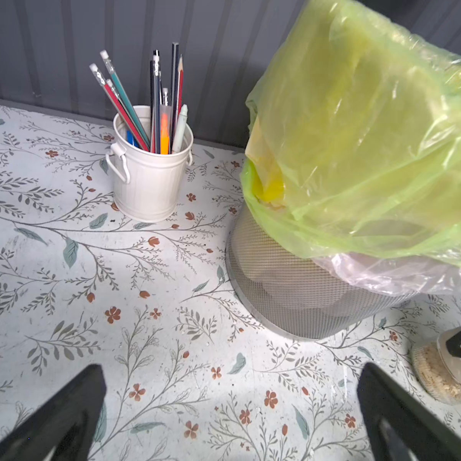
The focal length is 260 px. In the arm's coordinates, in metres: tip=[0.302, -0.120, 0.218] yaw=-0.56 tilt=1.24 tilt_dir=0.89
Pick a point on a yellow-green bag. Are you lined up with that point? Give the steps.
Yellow-green bag: at (368, 169)
Where the gripper would land if lowered vertically: (157, 443)
Error right in the image ~ 0.067 m
Error up in the image ~ 0.093 m
Image right, in the arm's axes = (cos(yaw), sin(yaw)) = (cos(-0.56), sin(-0.56)) = (0.847, -0.531)
Image up, in the arm's axes = (-sin(yaw), cos(yaw)) = (0.531, 0.847)
Move = error right * image right + error up * image up = 0.067 * (0.847, -0.531) + 0.093 * (0.531, 0.847) = (0.106, 0.043) m
Goal = tip + move = (0.302, -0.120) + (0.106, 0.043) = (0.408, -0.077) m
Distance to move = sqrt(0.106**2 + 0.043**2) = 0.114 m
Lined up (within 0.02 m)? 0.114 >= 0.02, so no
